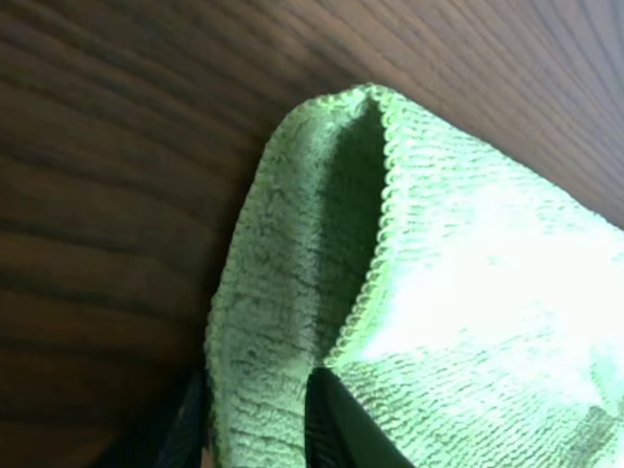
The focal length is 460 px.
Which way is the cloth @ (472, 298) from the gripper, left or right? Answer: Right.
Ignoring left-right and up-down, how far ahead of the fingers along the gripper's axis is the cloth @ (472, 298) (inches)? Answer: About 1.5 inches.
